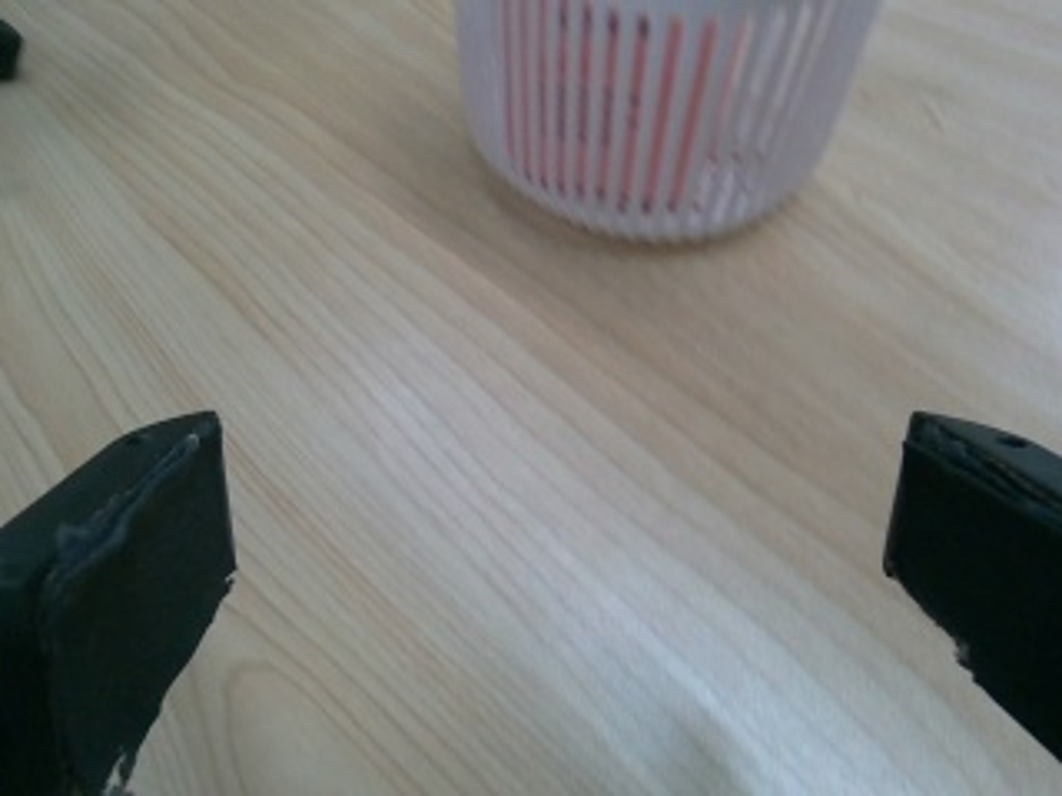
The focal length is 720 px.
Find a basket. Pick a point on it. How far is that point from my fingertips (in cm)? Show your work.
Where the fingertips would meet: pixel (550, 439), depth ≈ 11.2 cm
Basket: pixel (662, 104), depth ≈ 18.1 cm
Ahead = object depth − fingertip depth = 18.1 − 11.2 = 6.9 cm
Right of the fingertips ≈ 3.4 cm
Down from the fingertips ≈ -8.0 cm
Straight-line distance = √(ahead² + right² + down²) = √(6.9² + 3.4² + (-8.0)²) = 11.1 cm
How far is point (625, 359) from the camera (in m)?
0.207
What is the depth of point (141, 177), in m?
0.275
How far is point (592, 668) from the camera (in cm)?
16.0
